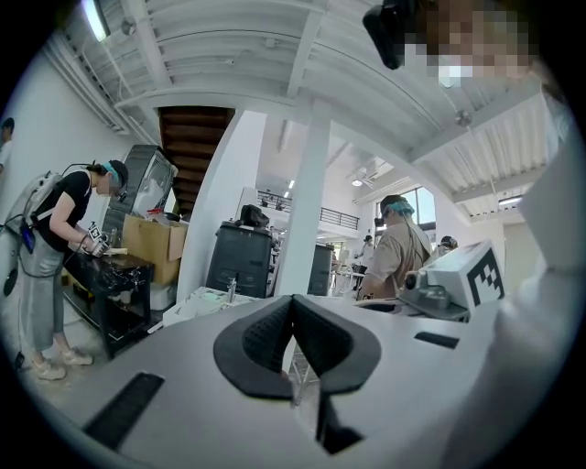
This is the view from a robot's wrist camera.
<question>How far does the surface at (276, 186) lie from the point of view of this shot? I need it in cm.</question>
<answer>approx. 550.1 centimetres</answer>
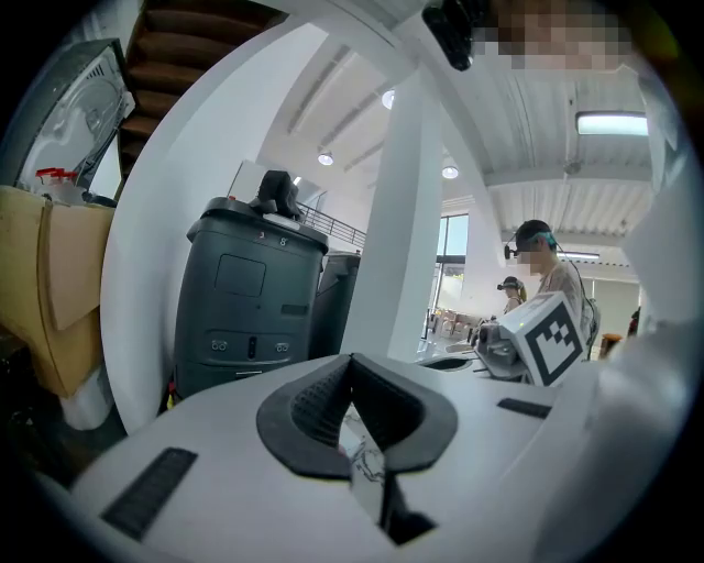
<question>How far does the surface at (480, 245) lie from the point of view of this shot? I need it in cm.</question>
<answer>approx. 452.1 centimetres</answer>
